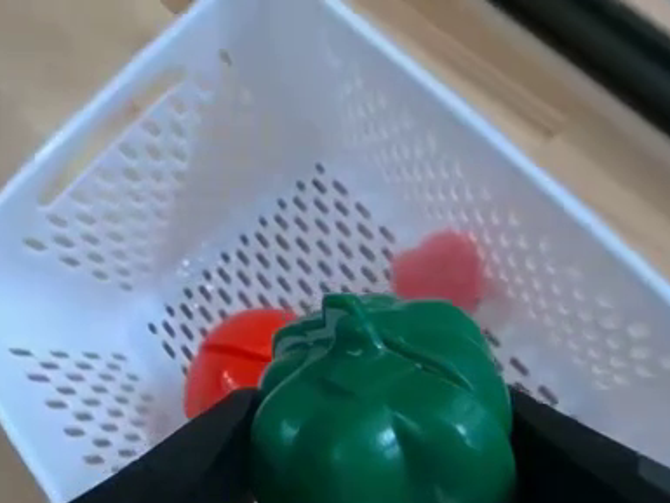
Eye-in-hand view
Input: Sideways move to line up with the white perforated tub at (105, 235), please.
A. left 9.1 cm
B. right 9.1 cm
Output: A
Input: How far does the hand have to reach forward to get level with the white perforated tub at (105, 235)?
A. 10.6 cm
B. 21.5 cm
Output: A
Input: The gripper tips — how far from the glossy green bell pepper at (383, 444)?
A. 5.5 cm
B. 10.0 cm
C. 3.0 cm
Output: C
